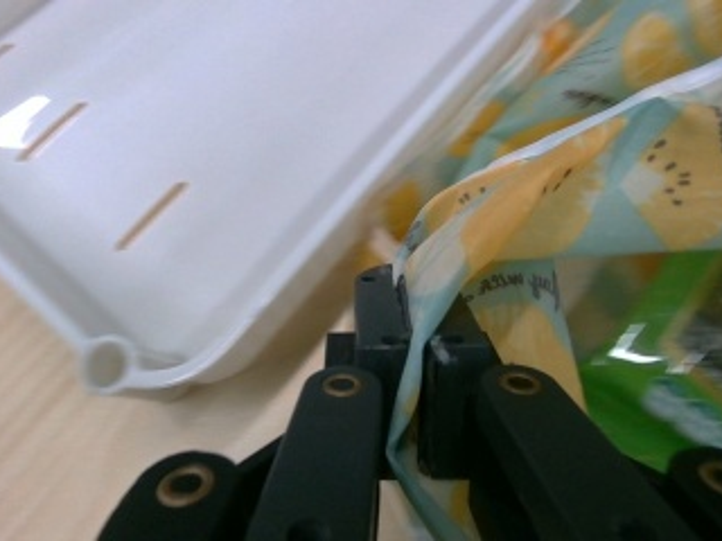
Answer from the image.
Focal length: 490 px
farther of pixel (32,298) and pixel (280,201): Pixel (280,201).
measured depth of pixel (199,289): 7.0 in.
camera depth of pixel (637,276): 6.6 in.
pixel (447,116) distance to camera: 6.4 in.
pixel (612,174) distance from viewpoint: 3.8 in.
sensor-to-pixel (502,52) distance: 6.6 in.
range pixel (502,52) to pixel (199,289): 5.3 in.
